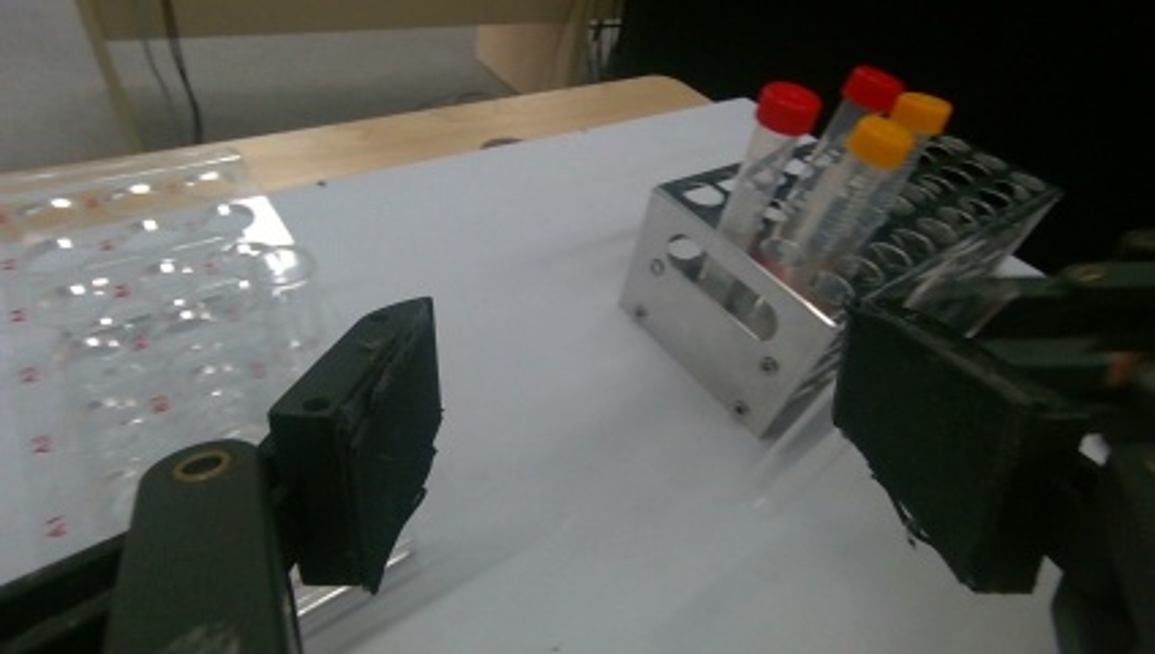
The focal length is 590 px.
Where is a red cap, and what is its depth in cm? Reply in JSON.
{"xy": [788, 102], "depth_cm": 20.9}
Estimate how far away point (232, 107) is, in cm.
172.3
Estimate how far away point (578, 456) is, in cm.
24.6
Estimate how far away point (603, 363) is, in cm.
28.6
